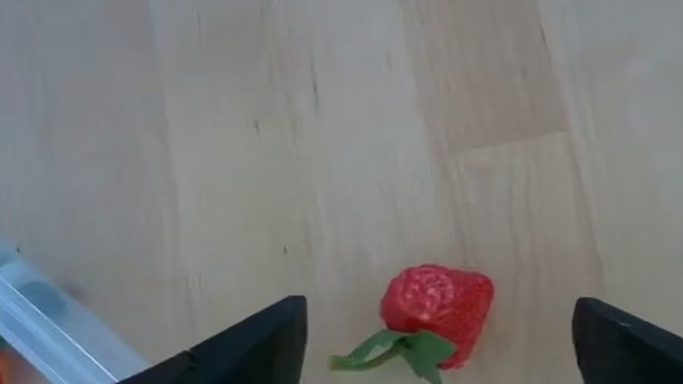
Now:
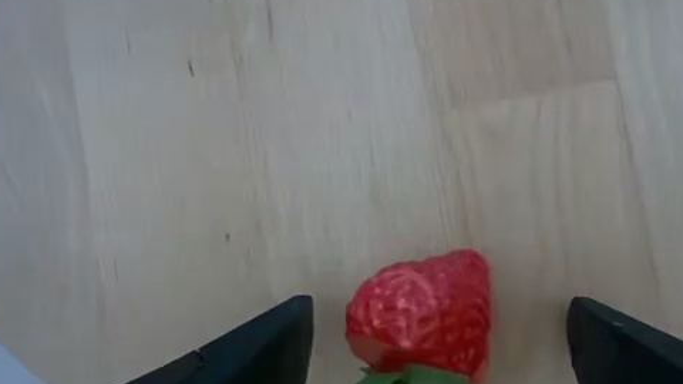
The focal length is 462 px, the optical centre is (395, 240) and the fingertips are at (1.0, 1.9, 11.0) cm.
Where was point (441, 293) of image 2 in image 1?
[458, 292]
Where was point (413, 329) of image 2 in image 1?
[433, 309]
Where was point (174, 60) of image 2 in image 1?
[243, 119]
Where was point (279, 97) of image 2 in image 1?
[323, 146]
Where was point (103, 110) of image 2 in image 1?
[190, 156]
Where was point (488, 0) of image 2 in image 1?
[473, 75]
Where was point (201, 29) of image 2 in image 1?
[264, 97]
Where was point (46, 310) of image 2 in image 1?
[147, 307]
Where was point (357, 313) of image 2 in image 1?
[397, 290]
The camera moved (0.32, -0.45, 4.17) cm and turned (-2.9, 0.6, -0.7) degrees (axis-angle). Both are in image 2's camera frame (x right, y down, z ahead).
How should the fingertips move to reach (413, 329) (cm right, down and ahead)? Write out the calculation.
In image 1: (433, 309)
Lens distortion: small
Corrected for the turn = (433, 309) rotated by (2.9, -0.6, 0.7) degrees = (427, 286)
Shift in y = 286 - 329 = -43 px
Pixels from centre = 286 - 240 = 46 px
Depth = (focal length * move down - pixels from centre * move ahead) / shift = (462 * (-0.45) - 46 * 4.17) / (-43) = (-207.9 - 191.82) / (-43) = -399.72 / (-43) = 9.3 cm
Right of the camera = (x - centre x) * depth / focal length = (413 - 395) * 9.3 / 462 = 0.4 cm
Down from the camera = (y - centre y) * depth / focal length = (329 - 240) * 9.3 / 462 = 1.8 cm
Offset = (right, down, depth) - fingertips = (0.4, 1.8, 9.3) - (1.0, 1.9, 11.0) = (-0.6, -0.1, -1.7) cm
If I closed now, would that point be between the fingertips? yes
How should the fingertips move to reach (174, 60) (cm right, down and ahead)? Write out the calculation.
In image 1: (243, 119)
Lens distortion: small
Corrected for the turn = (243, 119) rotated by (2.9, -0.6, 0.7) degrees = (237, 91)
Shift in x = 237 - 174 = 63 px
Pixels from centre = 237 - 395 = -158 px
Depth = (focal length * move right - pixels from centre * move ahead) / shift = (462 * 0.32 - (-158) * 4.17) / 63 = (147.84 - (-658.86)) / 63 = 806.7 / 63 = 12.8 cm
Right of the camera = (x - centre x) * depth / focal length = (174 - 395) * 12.8 / 462 = -6.1 cm
Down from the camera = (y - centre y) * depth / focal length = (60 - 240) * 12.8 / 462 = -5.0 cm
Offset = (right, down, depth) - fingertips = (-6.1, -5.0, 12.8) - (1.0, 1.9, 11.0) = (-7.1, -6.9, 1.8) cm
If I closed now, would that point be between the fingertips? no
